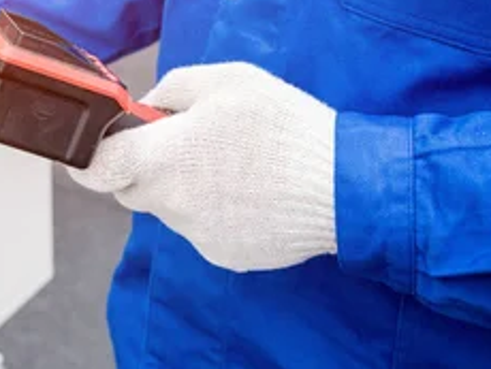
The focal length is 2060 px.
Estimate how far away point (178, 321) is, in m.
1.492
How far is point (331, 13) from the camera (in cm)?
132.0
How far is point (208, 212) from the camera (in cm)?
130.4
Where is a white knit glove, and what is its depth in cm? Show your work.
Position in the image: (229, 167)
Edges: (105, 139), (334, 197)
Size in the image = √((334 - 105)² + (197 - 139)²) = 236 px
Physical size ≈ 14.7 cm
Distance = focal length × physical size / size in the image = 2060 × 14.7 / 236 = 128.3 cm
